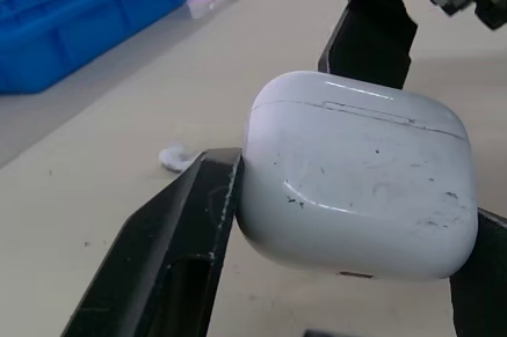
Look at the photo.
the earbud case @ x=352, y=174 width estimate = 0.045 m
